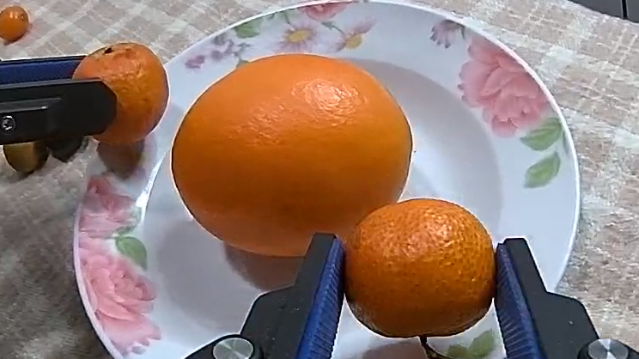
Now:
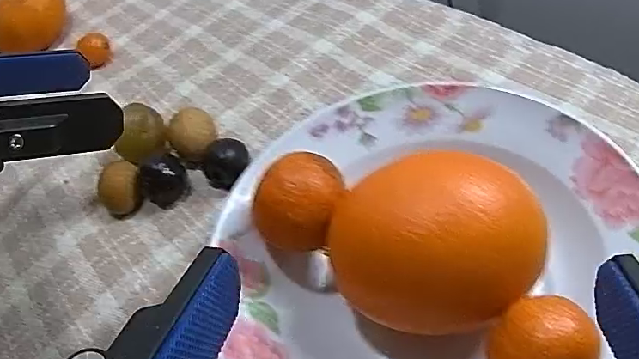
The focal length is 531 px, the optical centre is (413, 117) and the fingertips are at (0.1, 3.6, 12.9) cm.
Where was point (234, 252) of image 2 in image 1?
[105, 189]
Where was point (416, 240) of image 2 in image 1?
[250, 147]
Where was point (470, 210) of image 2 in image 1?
[314, 115]
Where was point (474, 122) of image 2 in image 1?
[354, 38]
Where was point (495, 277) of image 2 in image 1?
[347, 186]
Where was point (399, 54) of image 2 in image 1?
out of view
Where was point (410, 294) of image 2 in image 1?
[254, 209]
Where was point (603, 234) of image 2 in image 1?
[493, 143]
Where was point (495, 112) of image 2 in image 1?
[376, 25]
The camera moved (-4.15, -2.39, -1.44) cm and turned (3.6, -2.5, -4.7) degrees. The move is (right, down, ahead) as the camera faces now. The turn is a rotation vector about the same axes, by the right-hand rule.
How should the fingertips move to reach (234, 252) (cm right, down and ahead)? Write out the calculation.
In image 1: (105, 189)
Lens distortion: too large to triangulate
Depth: about 19.3 cm
Right of the camera: about -7.0 cm
Down from the camera: about 5.3 cm
Offset = (right, down, depth) - fingertips = (-7.0, 5.3, 19.3) - (0.1, 3.6, 12.9) = (-7.1, 1.7, 6.4) cm
Is that point where the fingertips would close? no
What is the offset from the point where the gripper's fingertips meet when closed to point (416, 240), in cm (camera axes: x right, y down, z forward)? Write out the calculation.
In image 1: (250, 147)
Lens distortion: small
Without the rotation = (250, 147) rotated by (-3.6, 2.5, 4.7) degrees = (271, 168)
Shift in x = 271 - 416 = -145 px
Pixels from centre = 271 - 413 = -142 px
Depth = (focal length * move right - pixels from centre * move ahead) / shift = (531 * (-4.15) - (-142) * (-1.44)) / (-145) = (-2203.65 - 204.48) / (-145) = -2408.13 / (-145) = 16.6 cm
Right of the camera = (x - centre x) * depth / focal length = (416 - 413) * 16.6 / 531 = 0.1 cm
Down from the camera = (y - centre y) * depth / focal length = (240 - 117) * 16.6 / 531 = 3.8 cm
Offset = (right, down, depth) - fingertips = (0.1, 3.8, 16.6) - (0.1, 3.6, 12.9) = (0.0, 0.2, 3.7) cm
Is that point where the fingertips would close? no
